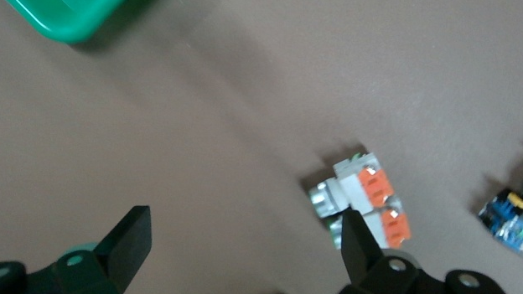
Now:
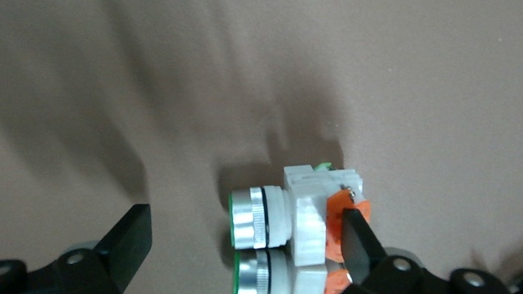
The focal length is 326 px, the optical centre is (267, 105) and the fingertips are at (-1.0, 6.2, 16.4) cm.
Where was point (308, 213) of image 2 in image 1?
[351, 186]
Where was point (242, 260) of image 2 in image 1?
[332, 222]
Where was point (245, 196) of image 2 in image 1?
[315, 189]
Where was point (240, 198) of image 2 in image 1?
[313, 191]
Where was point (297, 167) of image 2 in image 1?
[341, 163]
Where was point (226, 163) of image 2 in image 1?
[301, 175]
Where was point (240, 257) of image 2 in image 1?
[327, 221]
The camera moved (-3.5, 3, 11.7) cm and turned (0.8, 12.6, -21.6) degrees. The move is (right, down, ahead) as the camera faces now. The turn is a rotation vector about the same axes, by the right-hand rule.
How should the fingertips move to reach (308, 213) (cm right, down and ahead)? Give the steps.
Match in image 1: (351, 186)
Lens distortion: small
With the camera's turn undone = (351, 186) rotated by (-0.8, -12.6, 21.6) degrees = (244, 201)
Disparity in x = 244 - 308 = -64 px
Pixels from centre = 244 - 267 = -23 px
Depth = (focal length * move right - pixels from centre * move ahead) / disparity = (326 * (-3.5) - (-23) * 11.7) / (-64) = (-1141 - (-269.1)) / (-64) = -871.9 / (-64) = 13.6 cm
Right of the camera = (x - centre x) * depth / focal length = (308 - 267) * 13.6 / 326 = 1.7 cm
Down from the camera = (y - centre y) * depth / focal length = (213 - 105) * 13.6 / 326 = 4.5 cm
From the fingertips = (right, down, depth) - fingertips = (1.7, 4.5, 13.6) - (-1.0, 6.2, 16.4) = (2.7, -1.7, -2.8) cm
Between the fingers? no
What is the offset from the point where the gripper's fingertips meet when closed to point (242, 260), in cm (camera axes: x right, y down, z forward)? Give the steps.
Match in image 1: (332, 222)
Lens distortion: small
With the camera's turn undone = (332, 222) rotated by (-0.8, -12.6, 21.6) degrees = (213, 229)
Disparity in y = 229 - 260 = -31 px
Pixels from centre = 229 - 105 = 124 px
Depth = (focal length * move down - pixels from centre * move ahead) / disparity = (326 * 3 - 124 * 11.7) / (-31) = (978 - 1450.8) / (-31) = -472.8 / (-31) = 15.3 cm
Right of the camera = (x - centre x) * depth / focal length = (242 - 267) * 15.3 / 326 = -1.2 cm
Down from the camera = (y - centre y) * depth / focal length = (260 - 105) * 15.3 / 326 = 7.3 cm
From the fingertips = (right, down, depth) - fingertips = (-1.2, 7.3, 15.3) - (-1.0, 6.2, 16.4) = (-0.2, 1.1, -1.1) cm
Between the fingers? yes
